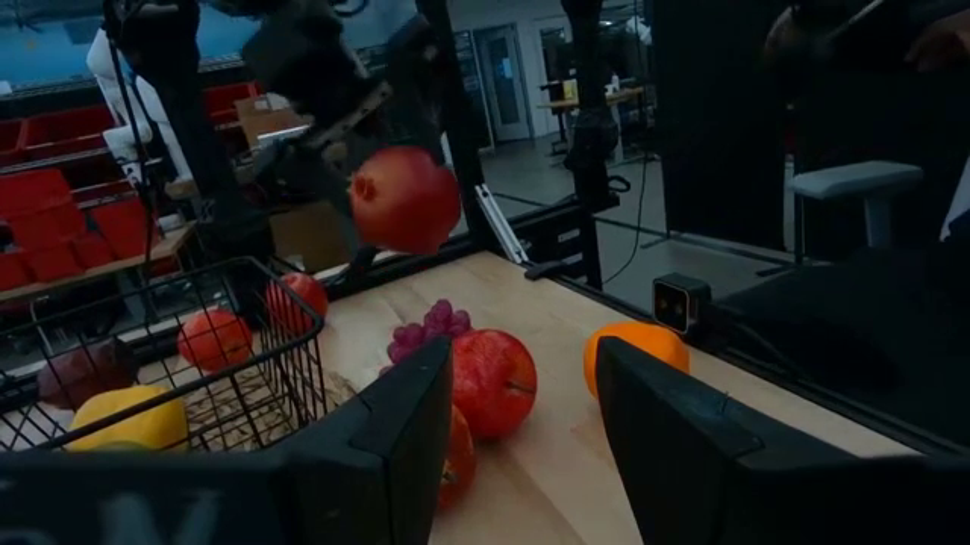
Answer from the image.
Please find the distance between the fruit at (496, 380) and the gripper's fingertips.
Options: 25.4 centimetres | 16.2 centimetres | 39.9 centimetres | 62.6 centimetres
25.4 centimetres

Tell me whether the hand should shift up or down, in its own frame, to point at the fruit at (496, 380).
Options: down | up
down

